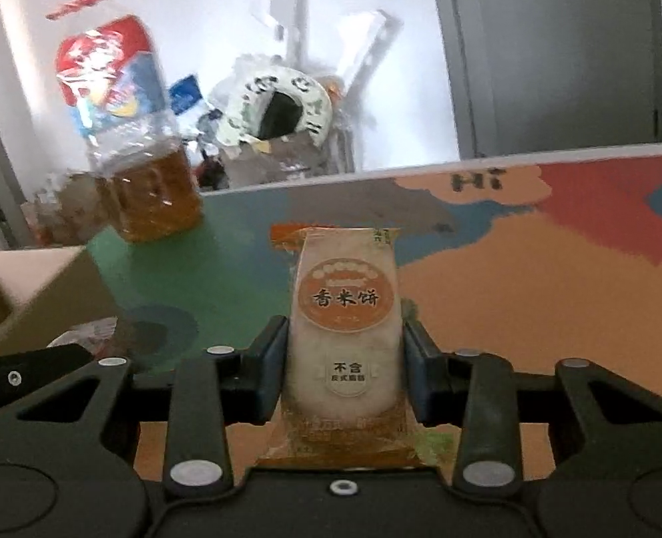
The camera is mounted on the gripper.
**Question:** Let me know the depth of point (57, 149). Answer in a sentence.
**Answer:** I'd say 2.44 m.

**Question:** What depth does the camera see point (184, 414) at? Answer in a sentence.
**Answer:** That's 0.08 m.

**Question:** I'd like the distance from the camera to point (113, 37). Tell me briefly.
**Answer:** 0.42 m, roughly.

**Question:** What's the spatial distance between point (184, 414) and point (433, 73)? Answer in a sentence.
**Answer:** My estimate is 1.90 m.

**Question:** closest to cam between point (52, 41) and point (433, 73)? Answer in a sentence.
**Answer:** Point (433, 73) is closest.

**Question:** Where along the depth axis is point (319, 147), counting from the camera? Answer in a sentence.
**Answer:** It's 1.73 m away.

**Question:** Find the depth of point (508, 216). Answer in a sentence.
**Answer:** That's 0.41 m.

**Question:** Point (319, 147) to point (113, 37), how far? Tell me briefly.
**Answer:** Best guess: 1.34 m.

